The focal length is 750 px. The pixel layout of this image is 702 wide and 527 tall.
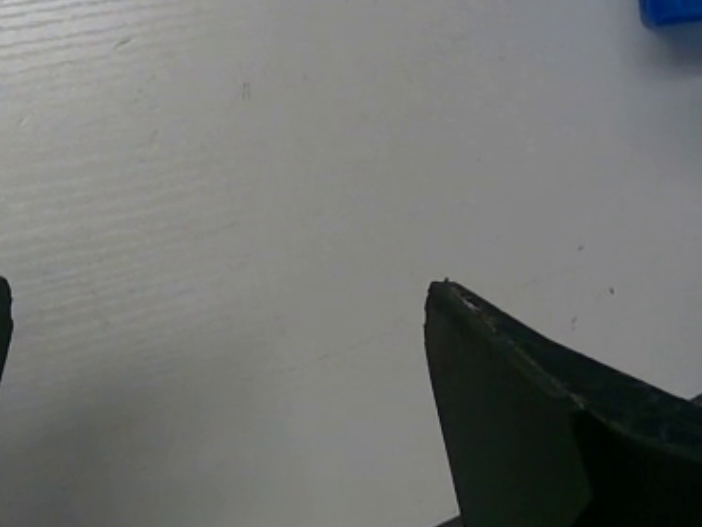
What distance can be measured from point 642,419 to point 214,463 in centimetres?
22.4

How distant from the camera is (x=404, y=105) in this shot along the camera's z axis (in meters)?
0.312

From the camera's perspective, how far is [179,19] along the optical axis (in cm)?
25.6

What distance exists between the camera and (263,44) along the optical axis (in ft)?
0.901

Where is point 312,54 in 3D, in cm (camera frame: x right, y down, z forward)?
(-1.5, -8.1, 28.6)

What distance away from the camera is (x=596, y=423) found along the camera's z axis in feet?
0.274

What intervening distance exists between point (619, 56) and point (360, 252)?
0.564 ft

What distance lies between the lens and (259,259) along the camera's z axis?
284 millimetres

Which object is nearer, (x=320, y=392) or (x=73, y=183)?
(x=73, y=183)

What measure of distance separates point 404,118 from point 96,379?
0.161m

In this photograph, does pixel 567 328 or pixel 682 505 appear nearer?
pixel 682 505

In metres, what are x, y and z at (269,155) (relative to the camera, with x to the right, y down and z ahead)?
(-0.031, -0.041, 0.281)

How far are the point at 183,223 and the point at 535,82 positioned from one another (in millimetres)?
180

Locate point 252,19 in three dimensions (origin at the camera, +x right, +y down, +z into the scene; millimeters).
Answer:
(-37, -91, 271)

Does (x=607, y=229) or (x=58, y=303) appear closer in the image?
(x=58, y=303)

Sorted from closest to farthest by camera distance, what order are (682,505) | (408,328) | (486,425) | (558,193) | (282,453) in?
(682,505), (486,425), (282,453), (408,328), (558,193)

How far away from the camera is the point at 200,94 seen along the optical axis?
0.864ft

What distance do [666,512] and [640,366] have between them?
36.1cm

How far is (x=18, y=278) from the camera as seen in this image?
0.236 m

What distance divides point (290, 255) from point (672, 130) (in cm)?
22.7

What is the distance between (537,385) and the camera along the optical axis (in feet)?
0.319

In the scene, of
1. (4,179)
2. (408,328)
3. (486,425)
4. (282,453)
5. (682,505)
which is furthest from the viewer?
(408,328)

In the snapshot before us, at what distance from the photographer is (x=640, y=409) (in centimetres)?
8.8
